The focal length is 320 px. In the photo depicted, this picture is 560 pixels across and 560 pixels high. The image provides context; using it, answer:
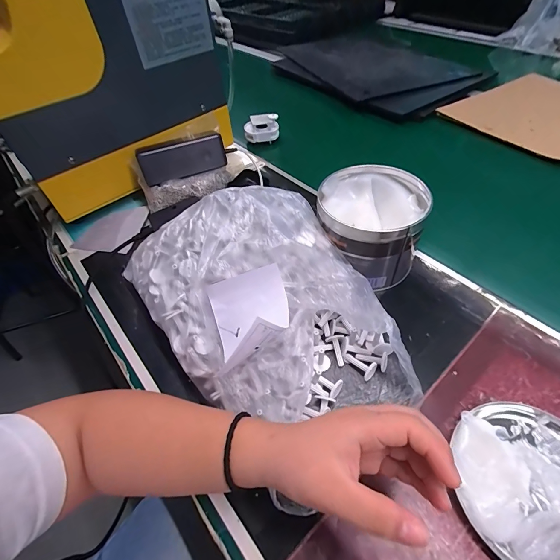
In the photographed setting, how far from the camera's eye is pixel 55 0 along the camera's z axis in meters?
0.36

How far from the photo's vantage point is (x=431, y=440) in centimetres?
19.1

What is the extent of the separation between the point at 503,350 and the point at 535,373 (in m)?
0.03

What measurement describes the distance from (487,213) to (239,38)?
3.314ft

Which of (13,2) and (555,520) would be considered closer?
(555,520)

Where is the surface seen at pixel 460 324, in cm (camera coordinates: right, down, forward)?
(20.8, 5.1, 37.1)

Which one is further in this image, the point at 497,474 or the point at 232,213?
the point at 232,213

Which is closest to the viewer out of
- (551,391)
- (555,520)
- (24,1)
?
(555,520)

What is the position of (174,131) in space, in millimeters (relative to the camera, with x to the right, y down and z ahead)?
(-174, -244, 529)

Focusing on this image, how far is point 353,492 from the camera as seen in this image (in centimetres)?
18.5

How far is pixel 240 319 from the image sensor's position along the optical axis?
0.32 meters

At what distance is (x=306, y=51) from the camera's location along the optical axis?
101.1 cm

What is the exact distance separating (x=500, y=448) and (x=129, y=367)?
367mm

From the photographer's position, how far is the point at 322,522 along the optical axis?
0.26 meters

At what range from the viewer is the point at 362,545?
251 millimetres

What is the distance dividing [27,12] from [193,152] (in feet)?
0.83

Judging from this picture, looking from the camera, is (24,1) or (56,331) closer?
(24,1)

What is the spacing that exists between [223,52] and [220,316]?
1.504ft

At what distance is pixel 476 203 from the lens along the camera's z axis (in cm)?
68.5

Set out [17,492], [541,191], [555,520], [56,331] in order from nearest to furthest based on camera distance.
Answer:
[17,492] → [555,520] → [541,191] → [56,331]

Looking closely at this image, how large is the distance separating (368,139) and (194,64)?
40.2 centimetres

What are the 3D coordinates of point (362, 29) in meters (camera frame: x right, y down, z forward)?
(0.338, -1.024, 1.318)

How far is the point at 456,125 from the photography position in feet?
2.23
